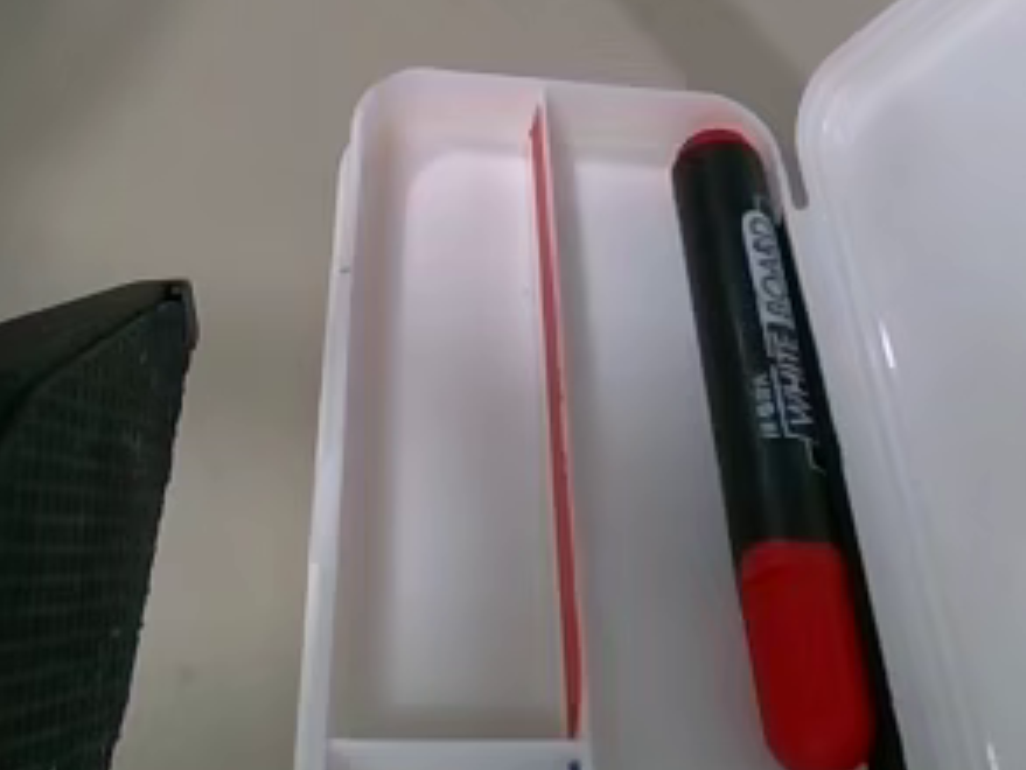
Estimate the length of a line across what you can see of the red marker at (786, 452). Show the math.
Real size ≈ 1.9 cm
Opposite edges: (720, 463), (830, 445)
Size in pixels = sqrt((830 - 720)^2 + (463 - 445)^2) = 111 px
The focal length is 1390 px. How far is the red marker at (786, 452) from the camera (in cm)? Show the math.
Distance = focal length * real size / size in pixels = 1390 * 1.9 / 111 = 23.8 cm
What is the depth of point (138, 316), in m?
0.091
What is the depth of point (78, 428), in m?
0.079
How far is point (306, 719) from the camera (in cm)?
20.0
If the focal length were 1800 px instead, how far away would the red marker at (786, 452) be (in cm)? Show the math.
Distance = focal length * real size / size in pixels = 1800 * 1.9 / 111 = 30.8 cm
